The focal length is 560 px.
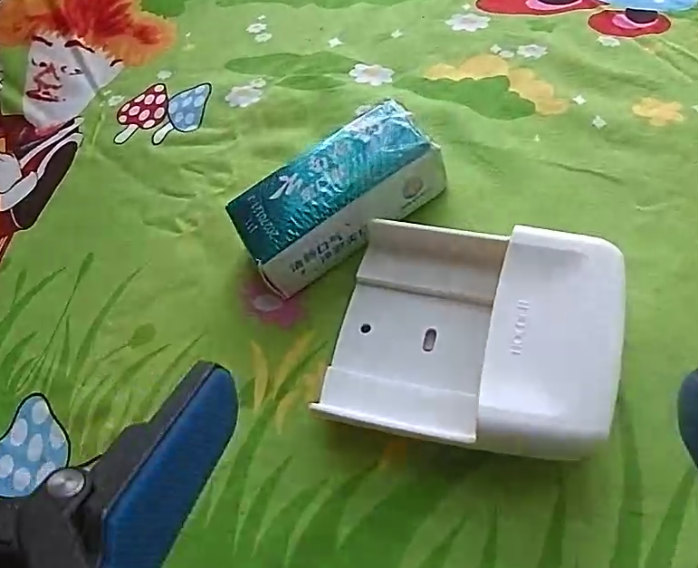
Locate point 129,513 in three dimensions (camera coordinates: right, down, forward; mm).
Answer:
(-35, 36, 77)

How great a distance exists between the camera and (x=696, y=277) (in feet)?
0.49

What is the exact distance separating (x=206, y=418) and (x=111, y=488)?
0.03 metres

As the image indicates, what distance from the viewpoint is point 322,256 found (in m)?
0.18

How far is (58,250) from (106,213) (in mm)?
32

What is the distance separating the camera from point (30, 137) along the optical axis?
0.957ft

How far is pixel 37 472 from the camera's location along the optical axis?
7.43 inches

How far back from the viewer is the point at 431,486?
149 millimetres

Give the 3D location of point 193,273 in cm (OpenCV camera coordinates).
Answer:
(-6.1, -0.3, 21.1)

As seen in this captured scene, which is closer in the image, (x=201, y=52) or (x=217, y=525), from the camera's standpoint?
(x=217, y=525)

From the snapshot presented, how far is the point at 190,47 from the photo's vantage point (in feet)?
0.96

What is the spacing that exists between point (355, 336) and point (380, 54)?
138 mm

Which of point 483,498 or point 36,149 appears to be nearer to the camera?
point 483,498

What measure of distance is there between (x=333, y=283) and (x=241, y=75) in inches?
5.34

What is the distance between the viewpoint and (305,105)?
0.777ft

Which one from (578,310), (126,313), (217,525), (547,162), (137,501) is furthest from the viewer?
(126,313)

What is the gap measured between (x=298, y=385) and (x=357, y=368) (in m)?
0.02

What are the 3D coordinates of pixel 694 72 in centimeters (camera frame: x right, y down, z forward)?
(14.3, -8.6, 18.8)

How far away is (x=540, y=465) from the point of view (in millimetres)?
143

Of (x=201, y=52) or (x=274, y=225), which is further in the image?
(x=201, y=52)

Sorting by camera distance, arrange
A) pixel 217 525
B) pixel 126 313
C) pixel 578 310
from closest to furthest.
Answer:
pixel 578 310
pixel 217 525
pixel 126 313

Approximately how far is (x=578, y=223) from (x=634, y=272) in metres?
0.03

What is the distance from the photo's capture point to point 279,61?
26.1cm
